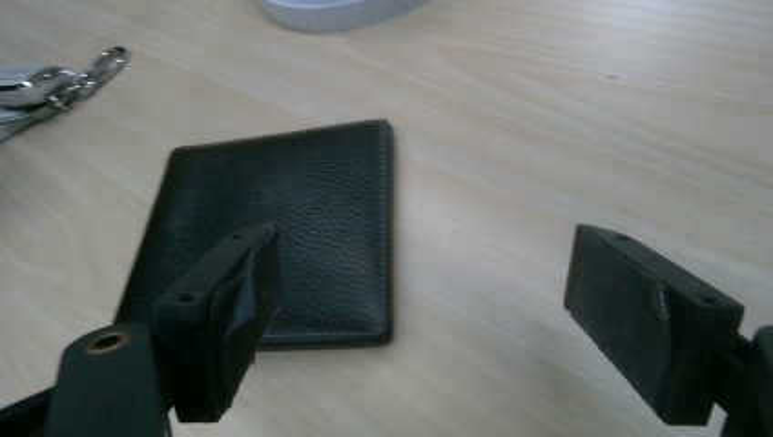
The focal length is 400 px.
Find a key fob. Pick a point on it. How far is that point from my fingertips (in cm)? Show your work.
Where the fingertips would meet: at (417, 241), depth ≈ 11.2 cm
Key fob: at (30, 82), depth ≈ 25.2 cm
Forward = object depth - fingertip depth = 25.2 - 11.2 = 14.0 cm
Right of the fingertips ≈ -23.6 cm
Down from the fingertips ≈ -9.3 cm
Distance = √(forward² + right² + down²) = √(14.0² + (-23.6)² + (-9.3)²) = 29.0 cm
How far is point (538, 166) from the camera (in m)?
0.16
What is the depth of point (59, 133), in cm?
25.6
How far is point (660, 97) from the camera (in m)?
0.16
